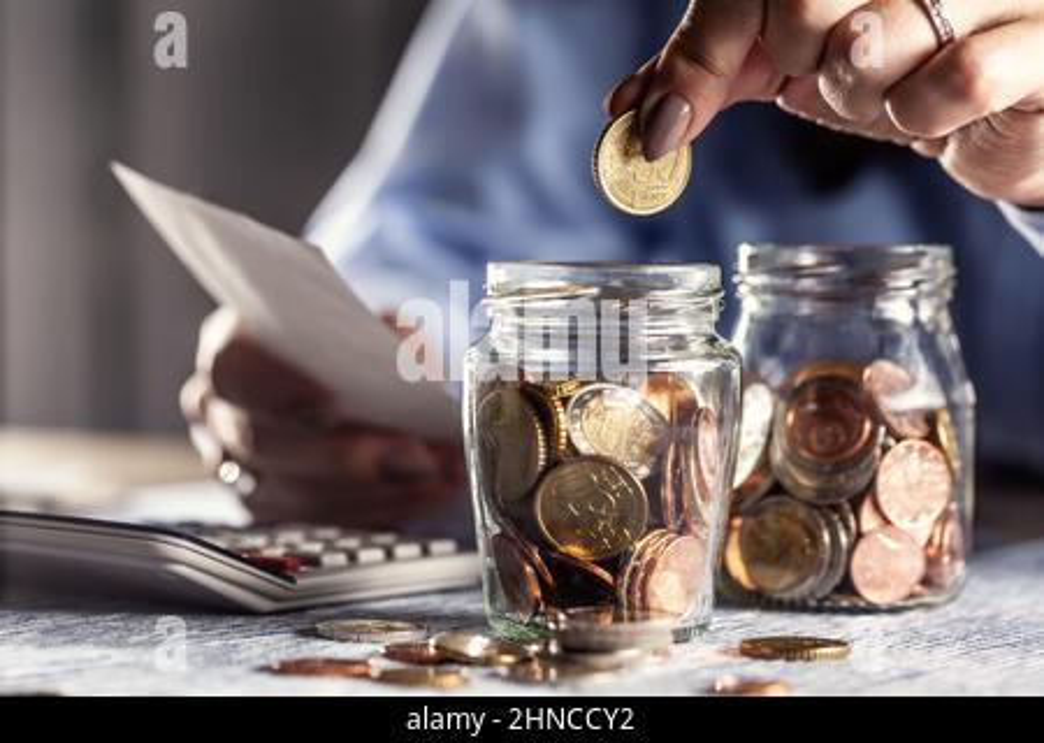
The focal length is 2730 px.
Let me know the depth of the glass jar filled with coins near <599, 444>.
Its depth is about 572 millimeters.
Depth reading at the coin inside jar near <755, 444>?
It's 634 millimeters away.
Which of these is closer to the viewer: pixel <390, 453> or pixel <3, 576>?
pixel <3, 576>
Let me know the depth of pixel <1042, 24>.
That's 616 millimeters.
From this vantage point, how far off is the silver coin near <372, 632>?
That's 578 millimeters.
Camera distance of pixel <794, 59>?
Roughly 606 millimeters from the viewpoint.
What's the length of the vector from the silver coin near <372, 632> to the coin inside jar near <755, 444>?
109 millimeters
